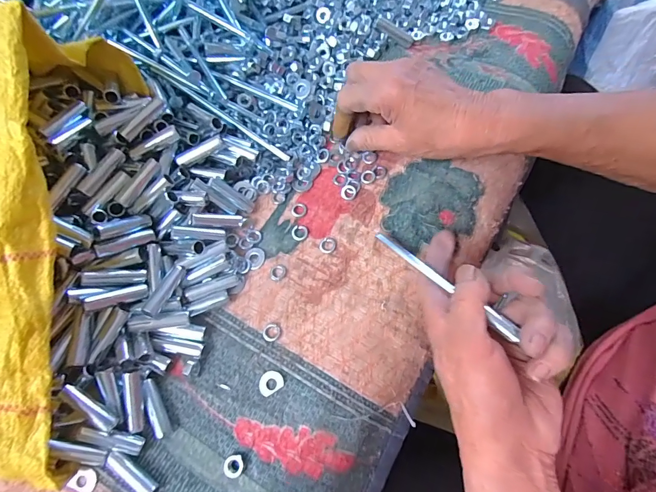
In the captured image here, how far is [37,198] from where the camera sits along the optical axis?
22.4cm

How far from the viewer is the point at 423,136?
0.291 metres

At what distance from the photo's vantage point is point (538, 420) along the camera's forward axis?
8.44 inches

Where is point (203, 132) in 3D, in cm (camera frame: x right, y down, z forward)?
(-10.7, -9.7, 32.2)

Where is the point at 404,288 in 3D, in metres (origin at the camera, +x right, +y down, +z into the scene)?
(0.061, 0.034, 0.300)

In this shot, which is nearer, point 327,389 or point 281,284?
point 327,389

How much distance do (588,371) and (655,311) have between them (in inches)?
2.95

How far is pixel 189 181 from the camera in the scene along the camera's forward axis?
0.319m

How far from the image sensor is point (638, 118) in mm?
272

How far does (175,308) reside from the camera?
0.287 metres

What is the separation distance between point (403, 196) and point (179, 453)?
0.261 meters

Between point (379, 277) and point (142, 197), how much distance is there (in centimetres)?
20.1

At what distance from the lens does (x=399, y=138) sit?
30.3 centimetres

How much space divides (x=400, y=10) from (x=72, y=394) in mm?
437

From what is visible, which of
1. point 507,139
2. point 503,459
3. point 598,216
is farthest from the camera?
point 598,216

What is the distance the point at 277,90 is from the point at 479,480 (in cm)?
33.6

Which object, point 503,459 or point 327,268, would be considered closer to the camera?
point 503,459

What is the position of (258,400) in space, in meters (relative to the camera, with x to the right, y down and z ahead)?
(-0.051, 0.112, 0.274)

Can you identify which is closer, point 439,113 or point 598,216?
point 439,113

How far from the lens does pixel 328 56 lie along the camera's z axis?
0.370 meters

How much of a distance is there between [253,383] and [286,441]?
1.85 inches

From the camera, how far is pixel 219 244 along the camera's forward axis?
0.304 meters

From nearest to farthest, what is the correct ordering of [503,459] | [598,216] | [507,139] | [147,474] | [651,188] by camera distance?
[503,459] < [147,474] < [507,139] < [651,188] < [598,216]
